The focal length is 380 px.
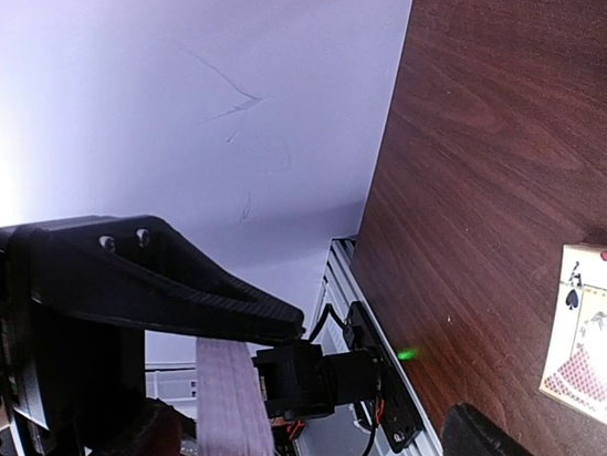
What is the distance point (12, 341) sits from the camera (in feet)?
0.300

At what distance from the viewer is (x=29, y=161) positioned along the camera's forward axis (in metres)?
0.403

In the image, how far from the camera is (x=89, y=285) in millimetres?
91

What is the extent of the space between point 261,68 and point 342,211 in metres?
0.240

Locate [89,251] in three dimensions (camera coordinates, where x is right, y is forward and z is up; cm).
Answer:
(-5.9, 9.1, -0.6)

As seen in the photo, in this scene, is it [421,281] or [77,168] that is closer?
[421,281]

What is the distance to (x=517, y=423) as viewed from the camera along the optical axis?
219 millimetres

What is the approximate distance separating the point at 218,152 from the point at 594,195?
15.91 inches

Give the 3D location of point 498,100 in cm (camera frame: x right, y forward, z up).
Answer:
(14.7, 24.7, 9.7)

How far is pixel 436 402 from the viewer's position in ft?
1.050

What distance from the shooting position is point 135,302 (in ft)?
0.305

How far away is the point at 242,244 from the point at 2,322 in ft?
1.504

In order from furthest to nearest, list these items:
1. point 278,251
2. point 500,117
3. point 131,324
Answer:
point 278,251
point 500,117
point 131,324

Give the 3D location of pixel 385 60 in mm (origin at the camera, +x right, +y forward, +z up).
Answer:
(98, 413, 201)

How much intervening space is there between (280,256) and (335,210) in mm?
112

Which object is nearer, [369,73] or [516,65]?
[516,65]

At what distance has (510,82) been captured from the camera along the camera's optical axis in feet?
0.763

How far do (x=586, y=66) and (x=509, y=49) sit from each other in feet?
0.236

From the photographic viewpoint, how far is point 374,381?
0.403 metres

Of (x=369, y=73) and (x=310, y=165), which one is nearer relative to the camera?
(x=369, y=73)

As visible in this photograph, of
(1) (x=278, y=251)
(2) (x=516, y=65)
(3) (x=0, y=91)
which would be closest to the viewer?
(2) (x=516, y=65)

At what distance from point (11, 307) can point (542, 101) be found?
0.971ft

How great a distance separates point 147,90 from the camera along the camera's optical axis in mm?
392
